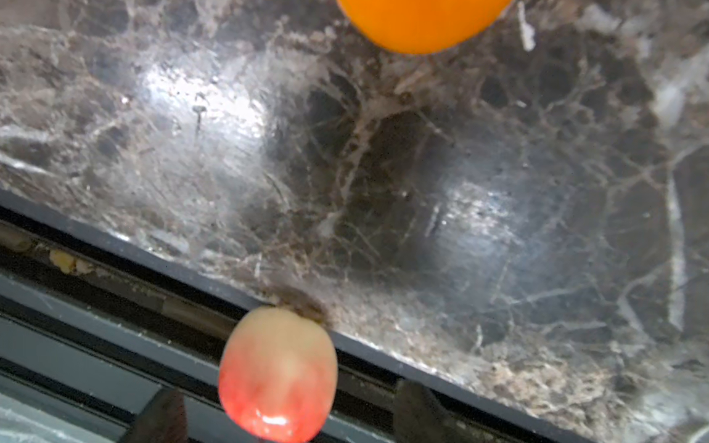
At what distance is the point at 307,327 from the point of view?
4.93 inches

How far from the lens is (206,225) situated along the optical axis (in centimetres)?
11.6

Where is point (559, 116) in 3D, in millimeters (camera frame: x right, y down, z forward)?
(45, -23, 100)

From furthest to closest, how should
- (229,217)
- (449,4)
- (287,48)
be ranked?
(229,217) > (287,48) > (449,4)

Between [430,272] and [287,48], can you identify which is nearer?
[287,48]

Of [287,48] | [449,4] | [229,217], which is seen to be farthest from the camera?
[229,217]

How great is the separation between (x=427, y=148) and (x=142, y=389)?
12.6 centimetres

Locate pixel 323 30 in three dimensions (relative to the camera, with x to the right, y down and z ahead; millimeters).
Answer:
(-7, -41, 91)

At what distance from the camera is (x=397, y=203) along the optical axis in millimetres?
112

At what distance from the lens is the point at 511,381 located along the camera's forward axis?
0.458ft

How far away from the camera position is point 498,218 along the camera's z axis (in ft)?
0.371

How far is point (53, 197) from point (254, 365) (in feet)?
0.248

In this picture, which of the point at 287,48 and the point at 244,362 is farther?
the point at 244,362

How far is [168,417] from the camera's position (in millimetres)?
85

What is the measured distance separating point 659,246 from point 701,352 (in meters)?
0.036

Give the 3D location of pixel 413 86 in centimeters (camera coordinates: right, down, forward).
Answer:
(1.3, -2.9, 9.7)

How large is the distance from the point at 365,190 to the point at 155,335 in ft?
0.285

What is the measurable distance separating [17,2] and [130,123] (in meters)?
0.038

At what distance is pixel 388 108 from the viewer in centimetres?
9.9

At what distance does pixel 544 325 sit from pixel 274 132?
9.0 cm

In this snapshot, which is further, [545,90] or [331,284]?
[331,284]

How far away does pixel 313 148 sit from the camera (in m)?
0.105

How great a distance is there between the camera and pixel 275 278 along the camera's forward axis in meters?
0.124
